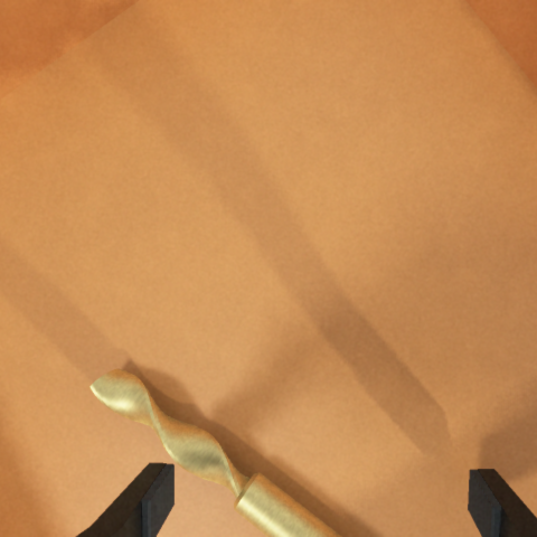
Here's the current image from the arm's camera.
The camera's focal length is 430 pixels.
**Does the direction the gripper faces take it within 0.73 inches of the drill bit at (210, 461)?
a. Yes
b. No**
b

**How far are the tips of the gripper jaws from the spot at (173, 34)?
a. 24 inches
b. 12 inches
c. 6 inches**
c

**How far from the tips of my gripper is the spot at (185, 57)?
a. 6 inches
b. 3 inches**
a

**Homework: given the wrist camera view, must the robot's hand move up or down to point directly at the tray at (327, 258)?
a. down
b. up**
b

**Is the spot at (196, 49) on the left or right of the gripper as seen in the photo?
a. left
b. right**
a

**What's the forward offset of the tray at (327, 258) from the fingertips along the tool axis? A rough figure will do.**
1 inch

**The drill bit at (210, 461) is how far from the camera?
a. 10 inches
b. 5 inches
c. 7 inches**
b

